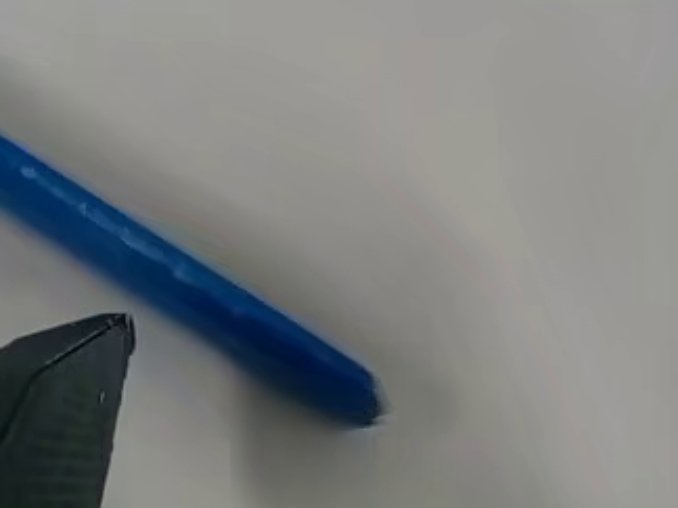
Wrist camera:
1. What's the z-distance of the point at (x=273, y=166) from the camera in mm? Just the number.
133
2. The point at (x=82, y=258) is how far from the camera in mm? Just the number.
123
3. Estimate depth: the blue cutter at (x=51, y=197). In mm, please. Just the number.
121
4. Say the depth of the point at (x=283, y=471). In mm, please. Just the number.
116
